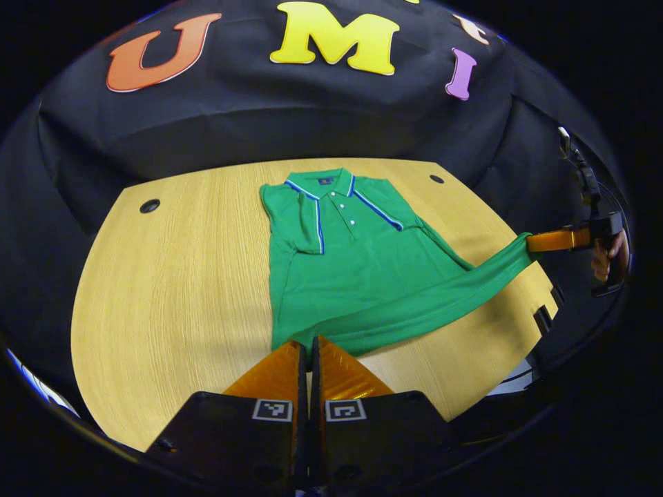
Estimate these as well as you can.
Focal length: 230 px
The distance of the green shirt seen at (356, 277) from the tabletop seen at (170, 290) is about 27.8 cm.
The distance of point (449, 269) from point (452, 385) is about 23.1 cm.
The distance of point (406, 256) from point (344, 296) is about 14.8 cm.
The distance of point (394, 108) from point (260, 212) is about 53.3 cm.
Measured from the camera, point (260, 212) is 40.5 cm away.
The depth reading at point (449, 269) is 36.5 cm.
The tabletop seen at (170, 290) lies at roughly 25.3 cm from the camera.
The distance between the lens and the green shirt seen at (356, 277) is 32.5 cm.
